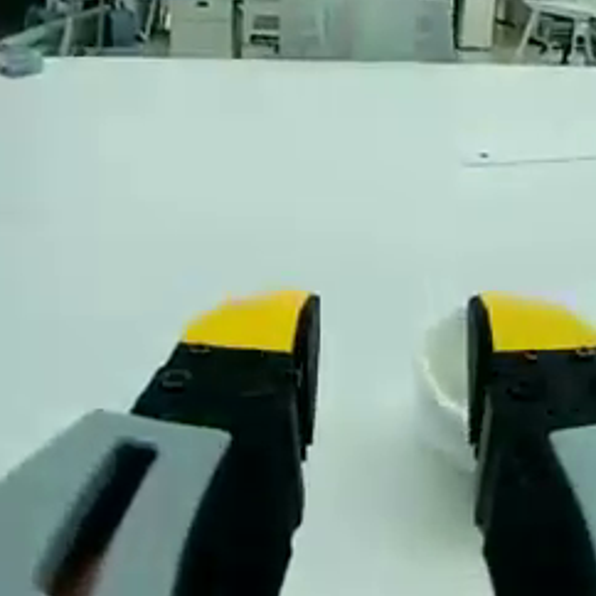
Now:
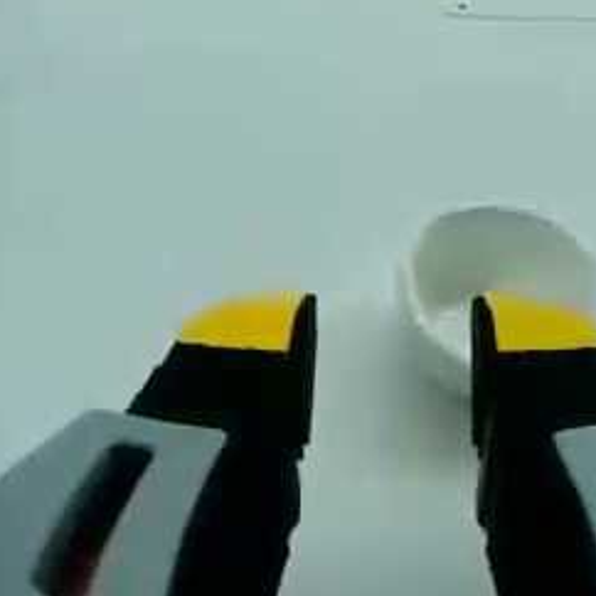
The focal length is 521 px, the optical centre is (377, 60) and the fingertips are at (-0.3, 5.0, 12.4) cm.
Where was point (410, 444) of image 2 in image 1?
[419, 516]
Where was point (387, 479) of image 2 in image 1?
[395, 547]
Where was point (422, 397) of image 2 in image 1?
[430, 472]
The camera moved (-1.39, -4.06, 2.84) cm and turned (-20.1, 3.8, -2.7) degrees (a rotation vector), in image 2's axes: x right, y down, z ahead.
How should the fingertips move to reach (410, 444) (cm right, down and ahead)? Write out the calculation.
Same point in image 1: (419, 516)
Lens distortion: too large to triangulate
Estimated depth ≈ 19.7 cm
Right of the camera ≈ 1.6 cm
Down from the camera ≈ 18.1 cm
From the fingertips = (right, down, depth) − fingertips = (1.6, 18.1, 19.7) − (-0.3, 5.0, 12.4) = (1.9, 13.1, 7.3) cm
Between the fingers? no
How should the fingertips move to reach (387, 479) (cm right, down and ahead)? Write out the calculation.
Same point in image 1: (395, 547)
Lens distortion: too large to triangulate
Estimated depth ≈ 18.1 cm
Right of the camera ≈ 0.5 cm
Down from the camera ≈ 19.1 cm
From the fingertips = (right, down, depth) − fingertips = (0.5, 19.1, 18.1) − (-0.3, 5.0, 12.4) = (0.8, 14.1, 5.7) cm
Between the fingers? no
